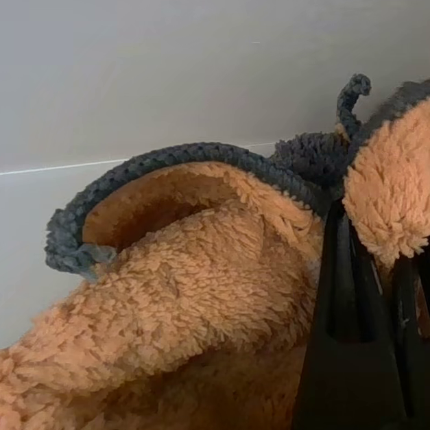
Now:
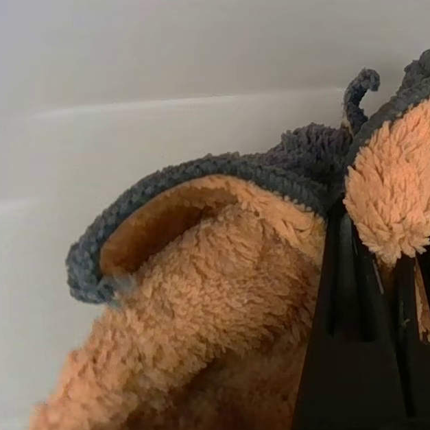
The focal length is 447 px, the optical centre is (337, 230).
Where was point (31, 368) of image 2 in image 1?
out of view
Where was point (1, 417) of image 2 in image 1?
out of view
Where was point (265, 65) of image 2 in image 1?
out of view
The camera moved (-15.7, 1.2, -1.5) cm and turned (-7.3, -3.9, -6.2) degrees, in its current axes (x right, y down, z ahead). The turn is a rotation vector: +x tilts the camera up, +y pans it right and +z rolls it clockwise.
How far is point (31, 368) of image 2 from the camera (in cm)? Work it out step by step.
In image 1: out of view, so can't triangulate
Depth ≈ 19.4 cm
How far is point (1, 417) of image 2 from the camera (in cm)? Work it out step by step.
In image 1: out of view, so can't triangulate
Depth ≈ 18.9 cm
